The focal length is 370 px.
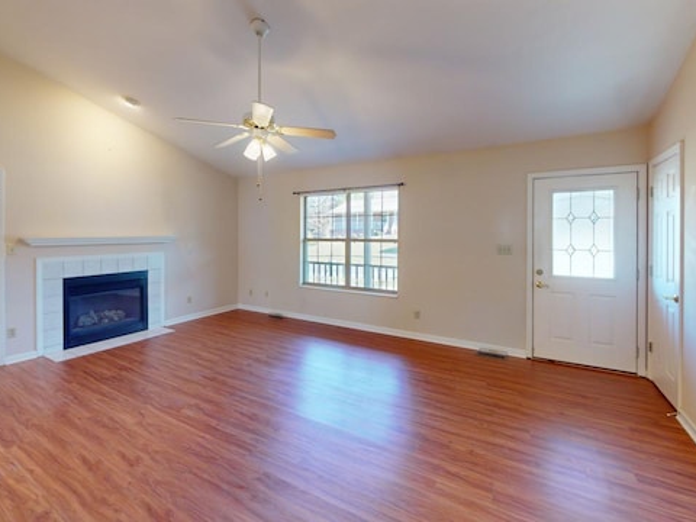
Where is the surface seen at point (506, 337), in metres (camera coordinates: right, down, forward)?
(1.89, 0.91, 4.53)

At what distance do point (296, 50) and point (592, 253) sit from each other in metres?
3.59

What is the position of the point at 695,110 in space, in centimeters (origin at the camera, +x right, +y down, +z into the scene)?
(249, -108, 276)

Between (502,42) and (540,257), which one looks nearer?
(502,42)

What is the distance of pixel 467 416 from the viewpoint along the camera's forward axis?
2.96 m

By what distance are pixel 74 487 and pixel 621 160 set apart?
17.1ft

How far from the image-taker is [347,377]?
3.75m

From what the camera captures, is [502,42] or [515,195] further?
[515,195]

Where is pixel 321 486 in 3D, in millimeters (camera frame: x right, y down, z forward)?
(-155, 1278, 2119)

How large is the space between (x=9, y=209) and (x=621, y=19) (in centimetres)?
580

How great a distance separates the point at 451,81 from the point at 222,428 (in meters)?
3.45

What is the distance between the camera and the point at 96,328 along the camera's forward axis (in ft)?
15.9

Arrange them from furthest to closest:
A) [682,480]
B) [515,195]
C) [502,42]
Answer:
[515,195] > [502,42] > [682,480]

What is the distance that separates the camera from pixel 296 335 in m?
5.24

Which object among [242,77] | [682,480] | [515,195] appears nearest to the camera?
[682,480]

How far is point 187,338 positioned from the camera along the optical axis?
5.04 metres

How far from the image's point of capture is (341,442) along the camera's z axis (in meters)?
2.57

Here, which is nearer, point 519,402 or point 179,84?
point 519,402

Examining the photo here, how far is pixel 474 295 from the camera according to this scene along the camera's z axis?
15.5 feet

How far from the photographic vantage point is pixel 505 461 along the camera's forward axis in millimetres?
2382

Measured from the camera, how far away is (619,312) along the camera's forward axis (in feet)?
12.9

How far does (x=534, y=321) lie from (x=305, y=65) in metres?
3.66

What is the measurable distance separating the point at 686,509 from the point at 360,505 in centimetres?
169
